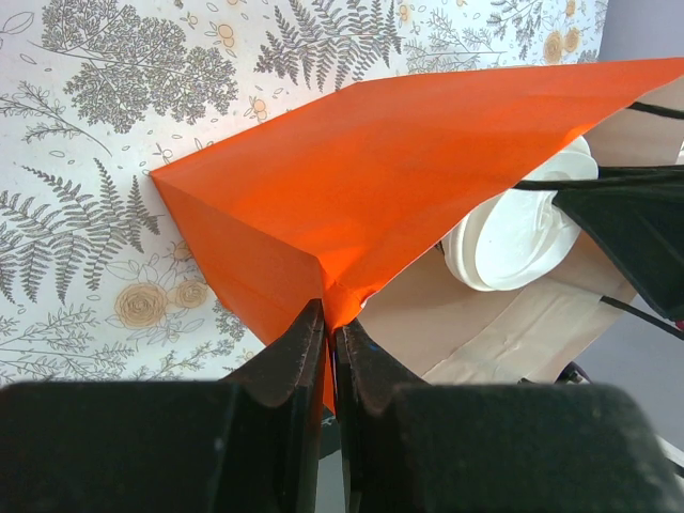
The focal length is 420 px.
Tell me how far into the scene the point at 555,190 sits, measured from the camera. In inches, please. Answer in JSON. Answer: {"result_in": 8.2}
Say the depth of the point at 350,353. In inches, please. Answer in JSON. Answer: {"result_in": 3.7}
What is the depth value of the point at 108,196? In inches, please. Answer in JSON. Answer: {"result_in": 12.2}
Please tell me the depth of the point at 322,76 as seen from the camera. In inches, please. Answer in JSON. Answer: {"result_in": 14.8}
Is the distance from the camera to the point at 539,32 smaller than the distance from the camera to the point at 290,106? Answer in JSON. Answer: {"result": false}
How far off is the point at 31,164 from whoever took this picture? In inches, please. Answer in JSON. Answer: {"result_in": 11.0}
